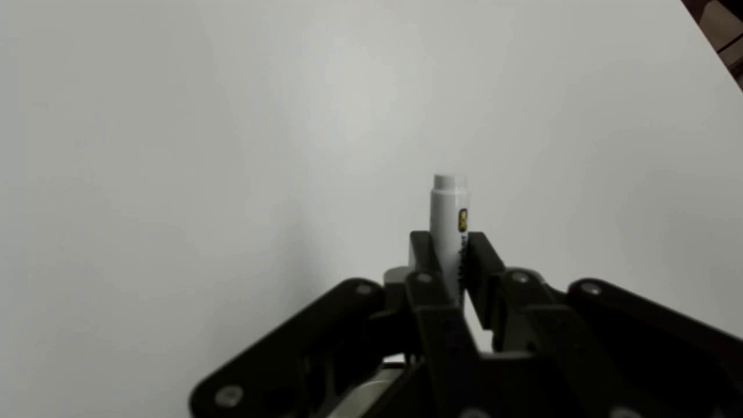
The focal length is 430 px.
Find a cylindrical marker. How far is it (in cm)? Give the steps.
Pixel: (450, 193)
Endpoints: (432, 239), (466, 240)
Span in pixels = √((466 − 432)² + (240 − 239)²) = 34 px
Real span ≈ 1.3 cm
Distance from the camera = focal length × real span / span in pixels = 430 × 1.3 / 34 = 16.4 cm
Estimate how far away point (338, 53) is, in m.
0.36
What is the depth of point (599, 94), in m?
0.40
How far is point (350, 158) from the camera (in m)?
0.33
